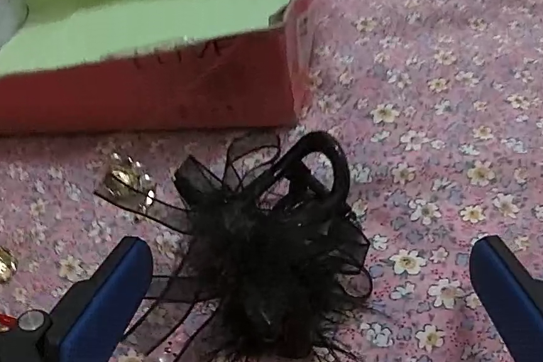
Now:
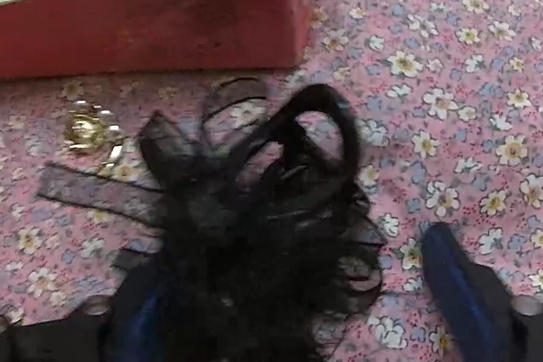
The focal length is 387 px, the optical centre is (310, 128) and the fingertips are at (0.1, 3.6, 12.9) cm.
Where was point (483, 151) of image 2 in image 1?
[455, 171]
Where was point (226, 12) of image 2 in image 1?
[236, 83]
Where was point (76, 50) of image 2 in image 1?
[109, 111]
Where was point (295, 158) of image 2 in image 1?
[300, 193]
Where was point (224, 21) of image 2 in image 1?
[235, 90]
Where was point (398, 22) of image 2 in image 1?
[379, 81]
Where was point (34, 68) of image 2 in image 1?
[69, 125]
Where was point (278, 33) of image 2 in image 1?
[279, 99]
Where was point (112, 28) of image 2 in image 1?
[141, 95]
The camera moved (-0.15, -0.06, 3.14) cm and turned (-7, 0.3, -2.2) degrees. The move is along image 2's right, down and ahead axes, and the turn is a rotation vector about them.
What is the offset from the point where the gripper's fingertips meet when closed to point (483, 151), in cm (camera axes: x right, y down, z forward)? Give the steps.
Match in image 1: (455, 171)
Lens distortion: too large to triangulate
Estimated depth ≈ 11.8 cm
Right of the camera ≈ 5.7 cm
Down from the camera ≈ 0.7 cm
Offset = (right, down, depth) - fingertips = (5.7, 0.7, 11.8) - (0.1, 3.6, 12.9) = (5.6, -2.9, -1.1) cm
Is that point where the fingertips would close? no
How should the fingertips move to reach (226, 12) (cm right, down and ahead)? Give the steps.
Match in image 1: (236, 83)
Lens distortion: too large to triangulate
Estimated depth ≈ 12.4 cm
Right of the camera ≈ -2.8 cm
Down from the camera ≈ -3.9 cm
Offset = (right, down, depth) - fingertips = (-2.8, -3.9, 12.4) - (0.1, 3.6, 12.9) = (-2.9, -7.5, -0.5) cm
Is that point where the fingertips would close? no
